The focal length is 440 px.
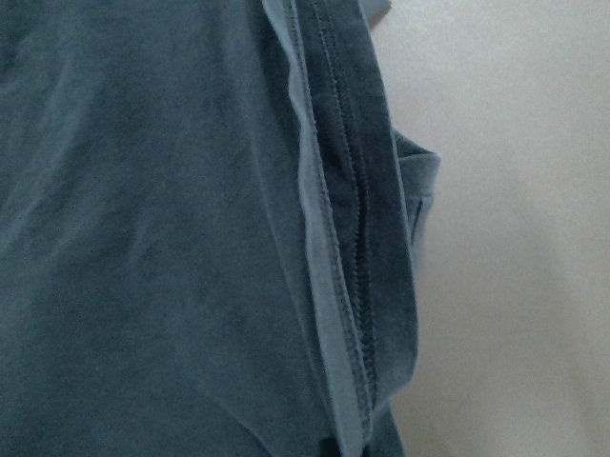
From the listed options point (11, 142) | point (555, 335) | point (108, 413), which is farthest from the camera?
point (11, 142)

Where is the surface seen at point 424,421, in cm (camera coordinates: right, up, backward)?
(5.3, -8.8, -19.9)

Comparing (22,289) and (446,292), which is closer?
(446,292)

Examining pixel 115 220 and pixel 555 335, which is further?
pixel 115 220

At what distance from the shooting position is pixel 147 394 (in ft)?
0.720

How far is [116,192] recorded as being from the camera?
23.3 cm

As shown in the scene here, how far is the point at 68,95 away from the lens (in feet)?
0.809

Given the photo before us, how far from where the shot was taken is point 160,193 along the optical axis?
0.773 ft

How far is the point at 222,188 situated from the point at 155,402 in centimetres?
11.2

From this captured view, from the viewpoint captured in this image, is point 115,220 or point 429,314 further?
point 115,220

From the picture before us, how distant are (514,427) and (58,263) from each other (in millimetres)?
231

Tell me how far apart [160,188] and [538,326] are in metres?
0.196

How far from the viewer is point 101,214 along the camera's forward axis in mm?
230

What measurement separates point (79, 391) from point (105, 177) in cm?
11.1

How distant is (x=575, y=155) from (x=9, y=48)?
11.99 inches

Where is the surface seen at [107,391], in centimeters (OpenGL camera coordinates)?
(-10.0, -8.3, -22.2)

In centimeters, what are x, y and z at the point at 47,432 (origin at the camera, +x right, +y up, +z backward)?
(-12.9, -10.3, -21.9)

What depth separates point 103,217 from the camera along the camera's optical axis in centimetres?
23.0

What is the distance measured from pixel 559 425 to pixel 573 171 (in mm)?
112

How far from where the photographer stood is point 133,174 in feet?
0.773

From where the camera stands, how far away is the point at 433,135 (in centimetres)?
21.2

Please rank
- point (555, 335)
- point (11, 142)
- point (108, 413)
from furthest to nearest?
point (11, 142) > point (108, 413) > point (555, 335)

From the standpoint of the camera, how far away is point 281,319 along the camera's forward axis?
214 millimetres
